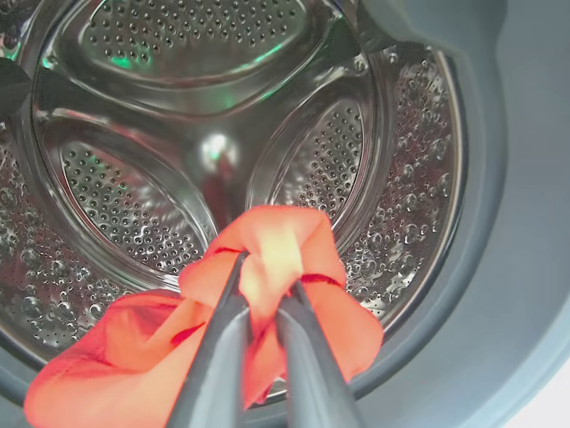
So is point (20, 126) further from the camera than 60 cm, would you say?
No
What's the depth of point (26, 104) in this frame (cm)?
28.8
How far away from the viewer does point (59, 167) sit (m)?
0.328
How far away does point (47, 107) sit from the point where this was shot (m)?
0.303
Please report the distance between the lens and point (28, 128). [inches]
11.6
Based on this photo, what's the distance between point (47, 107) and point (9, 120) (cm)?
4.6
